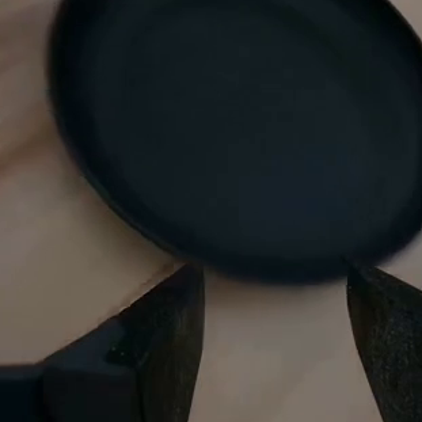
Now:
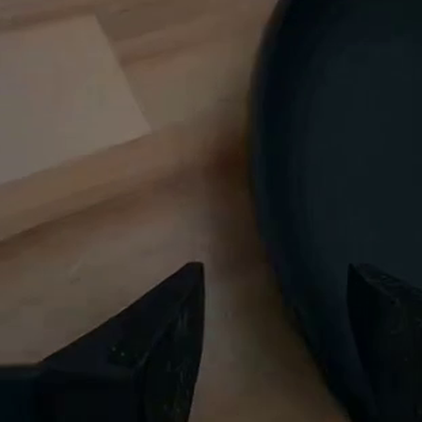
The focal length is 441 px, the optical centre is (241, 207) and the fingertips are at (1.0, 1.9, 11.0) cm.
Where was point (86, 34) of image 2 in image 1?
out of view
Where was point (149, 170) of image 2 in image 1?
[7, 145]
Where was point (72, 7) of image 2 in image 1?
out of view
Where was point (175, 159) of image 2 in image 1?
[25, 135]
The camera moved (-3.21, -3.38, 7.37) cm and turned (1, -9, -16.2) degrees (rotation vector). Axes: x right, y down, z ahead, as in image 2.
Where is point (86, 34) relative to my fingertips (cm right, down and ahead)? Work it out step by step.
In image 1: out of view, so can't triangulate
Estimated depth ≈ 12.4 cm
Right of the camera = (x − centre x) × depth ÷ focal length = (86 − 241) × 12.4 ÷ 441 = -4.4 cm
Down from the camera = (y − centre y) × depth ÷ focal length = (34 − 207) × 12.4 ÷ 441 = -4.9 cm
From the fingertips = (right, down, depth) − fingertips = (-4.4, -4.9, 12.4) − (1.0, 1.9, 11.0) = (-5.4, -6.8, 1.4) cm
Is that point where the fingertips would close? no
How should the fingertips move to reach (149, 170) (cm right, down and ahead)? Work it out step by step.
In image 1: (7, 145)
Lens distortion: small
Corrected for the turn = (7, 145) rotated by (-1, 9, 16.2) degrees = (112, 107)
Disparity in y = 107 − 170 = -63 px
Pixels from centre = 107 − 207 = -100 px
Depth = (focal length × move down − pixels from centre × move ahead) ÷ disparity = (441 × (-3.38) − (-100) × 7.37) ÷ (-63) = (-1490.58 − (-737)) ÷ (-63) = -753.58 ÷ (-63) = 12.0 cm
Right of the camera = (x − centre x) × depth ÷ focal length = (149 − 241) × 12.0 ÷ 441 = -2.5 cm
Down from the camera = (y − centre y) × depth ÷ focal length = (170 − 207) × 12.0 ÷ 441 = -1.0 cm
From the fingertips = (right, down, depth) − fingertips = (-2.5, -1.0, 12.0) − (1.0, 1.9, 11.0) = (-3.5, -2.9, 1.0) cm
Is that point where the fingertips would close? no
